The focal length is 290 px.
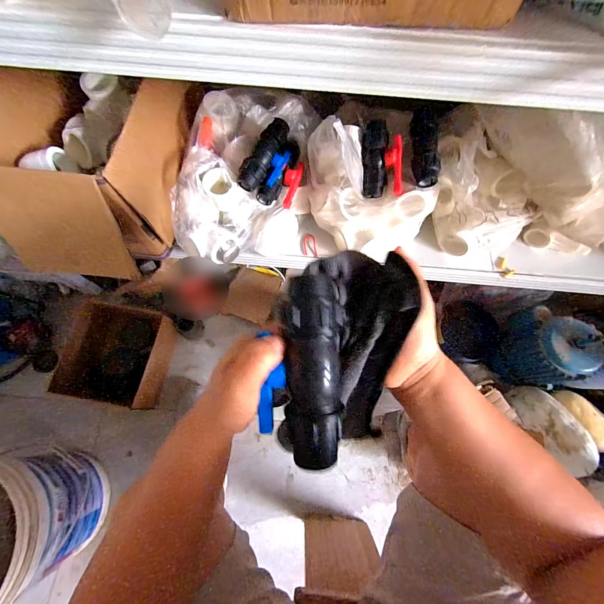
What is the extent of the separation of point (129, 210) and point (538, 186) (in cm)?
72.7

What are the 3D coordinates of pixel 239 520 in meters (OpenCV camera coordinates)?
(-0.145, 0.505, 0.665)

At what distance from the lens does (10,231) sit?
19.81 inches

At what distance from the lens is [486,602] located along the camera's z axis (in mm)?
265

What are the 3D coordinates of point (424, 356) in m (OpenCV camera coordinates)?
(0.109, 0.049, 0.254)

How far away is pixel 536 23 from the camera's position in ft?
0.921

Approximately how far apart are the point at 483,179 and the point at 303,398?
1.952 ft

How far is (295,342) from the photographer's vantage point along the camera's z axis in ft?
0.729

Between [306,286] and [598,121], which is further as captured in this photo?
[598,121]

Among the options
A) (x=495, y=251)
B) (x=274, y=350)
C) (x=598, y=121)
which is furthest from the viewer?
(x=495, y=251)

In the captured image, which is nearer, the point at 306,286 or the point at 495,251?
the point at 306,286

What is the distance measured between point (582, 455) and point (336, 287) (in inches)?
30.89

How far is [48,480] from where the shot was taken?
552mm

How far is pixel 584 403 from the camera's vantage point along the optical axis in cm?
73.9

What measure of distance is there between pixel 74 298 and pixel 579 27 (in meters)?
0.983

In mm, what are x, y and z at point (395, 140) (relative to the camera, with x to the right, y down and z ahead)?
(176, -304, 540)

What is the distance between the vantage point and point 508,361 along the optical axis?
0.736 meters

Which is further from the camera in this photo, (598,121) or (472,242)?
(472,242)

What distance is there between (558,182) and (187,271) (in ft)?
2.785

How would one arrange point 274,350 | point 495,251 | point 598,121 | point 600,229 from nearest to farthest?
point 274,350
point 598,121
point 600,229
point 495,251

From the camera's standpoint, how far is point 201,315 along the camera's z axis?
2.852 feet

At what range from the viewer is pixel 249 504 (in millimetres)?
683

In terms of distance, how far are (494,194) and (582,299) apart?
455 mm
